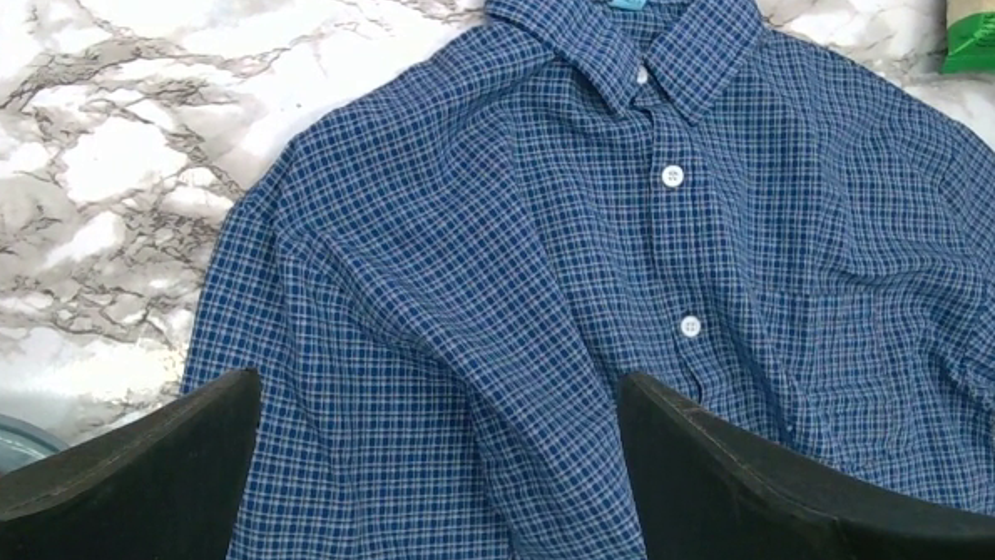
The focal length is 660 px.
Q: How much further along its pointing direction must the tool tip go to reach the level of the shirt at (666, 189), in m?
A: 0.221 m.
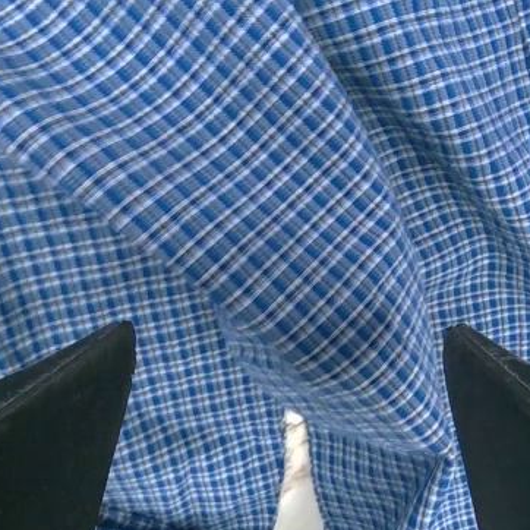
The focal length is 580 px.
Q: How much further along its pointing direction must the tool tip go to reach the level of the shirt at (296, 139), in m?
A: 0.052 m.
